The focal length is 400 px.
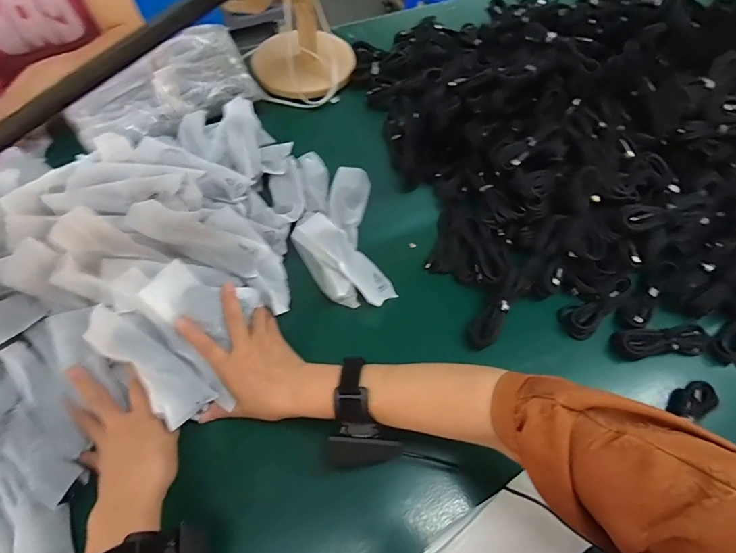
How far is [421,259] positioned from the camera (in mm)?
557

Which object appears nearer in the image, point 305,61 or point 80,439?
point 80,439

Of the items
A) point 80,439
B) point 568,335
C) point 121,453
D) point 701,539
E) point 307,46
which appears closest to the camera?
point 701,539

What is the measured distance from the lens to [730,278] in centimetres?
51.2

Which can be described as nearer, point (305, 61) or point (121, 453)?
point (121, 453)

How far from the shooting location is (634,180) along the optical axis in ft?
1.74

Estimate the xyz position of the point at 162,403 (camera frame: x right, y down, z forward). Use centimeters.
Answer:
(-20.1, 12.5, 38.9)

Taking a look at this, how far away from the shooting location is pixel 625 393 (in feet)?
1.56

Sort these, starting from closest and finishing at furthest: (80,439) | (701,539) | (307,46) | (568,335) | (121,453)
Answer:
(701,539), (121,453), (80,439), (568,335), (307,46)

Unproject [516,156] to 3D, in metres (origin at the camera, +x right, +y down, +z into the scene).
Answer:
(0.209, -0.169, 0.559)

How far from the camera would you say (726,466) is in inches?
9.04

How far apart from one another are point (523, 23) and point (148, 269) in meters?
0.74

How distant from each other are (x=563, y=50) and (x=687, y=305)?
414mm

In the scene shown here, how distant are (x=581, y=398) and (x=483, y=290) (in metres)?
0.23

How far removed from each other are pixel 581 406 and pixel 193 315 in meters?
0.38

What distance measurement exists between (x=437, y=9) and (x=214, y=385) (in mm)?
894

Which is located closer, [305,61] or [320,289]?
[320,289]

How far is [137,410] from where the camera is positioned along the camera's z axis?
403 millimetres

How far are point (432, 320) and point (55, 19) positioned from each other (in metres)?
0.89

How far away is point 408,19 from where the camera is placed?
883 millimetres

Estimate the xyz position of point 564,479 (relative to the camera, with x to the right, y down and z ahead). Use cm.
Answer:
(14.0, 14.5, 28.3)

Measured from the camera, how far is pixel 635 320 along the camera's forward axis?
0.49 meters

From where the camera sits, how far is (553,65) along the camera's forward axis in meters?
0.60
